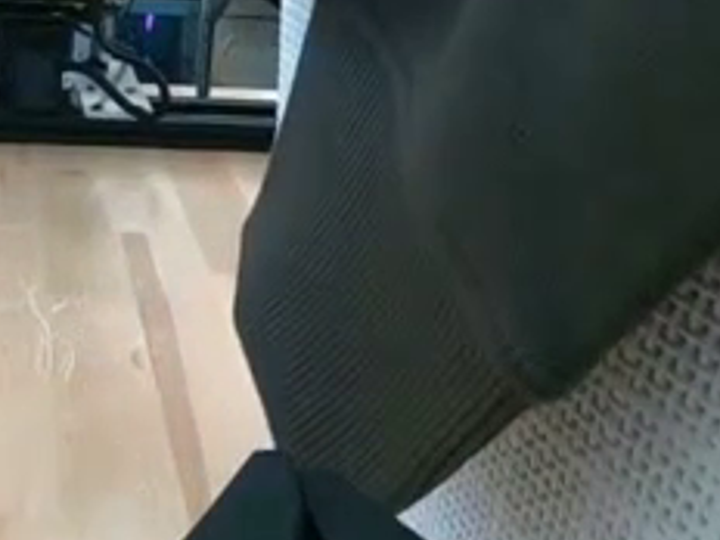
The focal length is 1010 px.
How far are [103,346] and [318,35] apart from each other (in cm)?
27.4

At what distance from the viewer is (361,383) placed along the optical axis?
0.191 m

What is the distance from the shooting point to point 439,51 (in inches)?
7.06

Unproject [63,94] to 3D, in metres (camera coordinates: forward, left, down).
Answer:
(0.706, 0.212, -0.126)

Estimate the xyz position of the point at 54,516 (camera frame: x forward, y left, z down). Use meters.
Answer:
(0.337, 0.107, 0.087)

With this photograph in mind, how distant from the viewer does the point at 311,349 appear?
20.2 centimetres

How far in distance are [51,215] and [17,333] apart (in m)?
0.145

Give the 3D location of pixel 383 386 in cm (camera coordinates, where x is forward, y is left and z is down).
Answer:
(18.6, -0.4, 2.1)

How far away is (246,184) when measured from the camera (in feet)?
2.217

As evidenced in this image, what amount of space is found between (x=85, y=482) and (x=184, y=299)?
0.534 ft

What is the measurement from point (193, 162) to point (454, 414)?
554 mm

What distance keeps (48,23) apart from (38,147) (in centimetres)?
8.4

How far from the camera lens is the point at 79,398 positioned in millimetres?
406

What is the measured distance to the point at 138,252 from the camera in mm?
550

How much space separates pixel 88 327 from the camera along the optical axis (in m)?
0.463

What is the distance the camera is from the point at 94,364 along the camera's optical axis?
0.434 m

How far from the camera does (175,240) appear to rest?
576 millimetres
